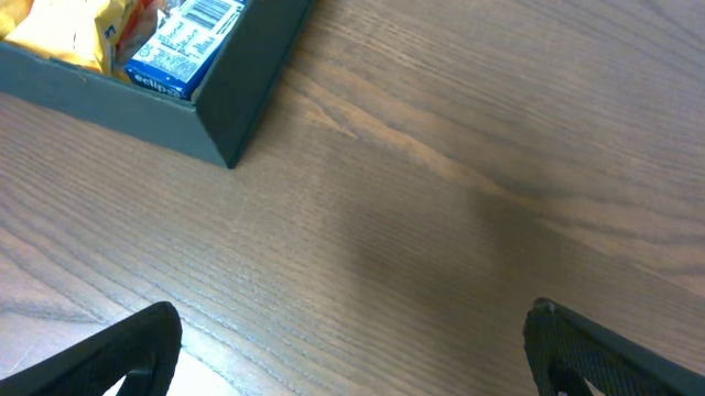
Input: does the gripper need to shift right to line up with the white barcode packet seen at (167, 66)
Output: no
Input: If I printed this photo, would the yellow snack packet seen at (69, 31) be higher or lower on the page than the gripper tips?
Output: higher
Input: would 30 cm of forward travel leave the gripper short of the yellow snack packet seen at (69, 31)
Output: no
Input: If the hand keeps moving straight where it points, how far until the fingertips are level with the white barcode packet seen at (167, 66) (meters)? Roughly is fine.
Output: 0.13 m
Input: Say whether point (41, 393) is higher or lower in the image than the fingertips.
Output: lower
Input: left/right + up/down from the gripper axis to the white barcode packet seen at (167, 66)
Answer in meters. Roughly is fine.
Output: left by 0.10 m / up by 0.06 m
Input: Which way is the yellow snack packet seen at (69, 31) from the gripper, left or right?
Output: left
